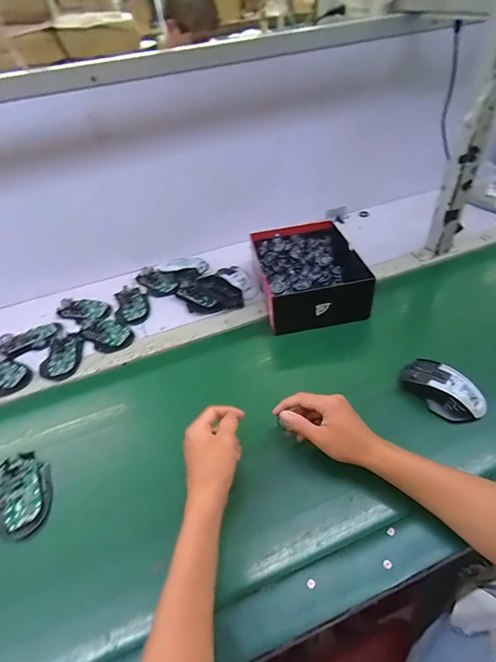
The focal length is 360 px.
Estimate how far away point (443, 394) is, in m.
0.509
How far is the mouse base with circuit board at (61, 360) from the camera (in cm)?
67.0
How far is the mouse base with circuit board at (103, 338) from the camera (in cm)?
69.8
